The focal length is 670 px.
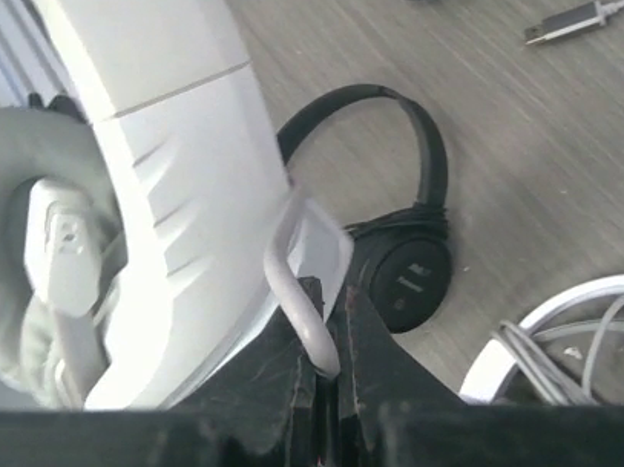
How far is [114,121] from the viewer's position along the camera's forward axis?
0.135 m

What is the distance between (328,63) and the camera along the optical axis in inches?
19.33

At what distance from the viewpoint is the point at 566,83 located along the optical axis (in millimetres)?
402

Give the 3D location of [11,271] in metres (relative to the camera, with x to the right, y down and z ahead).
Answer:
(-0.107, 0.014, 0.243)

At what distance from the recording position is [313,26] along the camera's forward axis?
0.500 m

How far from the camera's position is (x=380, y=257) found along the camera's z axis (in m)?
0.395

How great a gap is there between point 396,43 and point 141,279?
1.165ft

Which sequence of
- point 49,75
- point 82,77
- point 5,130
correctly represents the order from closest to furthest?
point 82,77, point 5,130, point 49,75

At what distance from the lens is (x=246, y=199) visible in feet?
0.516

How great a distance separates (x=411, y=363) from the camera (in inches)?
3.74

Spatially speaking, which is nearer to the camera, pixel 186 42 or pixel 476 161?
pixel 186 42

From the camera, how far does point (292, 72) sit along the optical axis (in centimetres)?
50.8

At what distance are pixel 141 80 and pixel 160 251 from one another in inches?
1.46

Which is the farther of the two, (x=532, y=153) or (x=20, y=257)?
(x=532, y=153)

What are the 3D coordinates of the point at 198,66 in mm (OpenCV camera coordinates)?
(-24, -36, 144)

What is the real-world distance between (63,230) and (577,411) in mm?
177
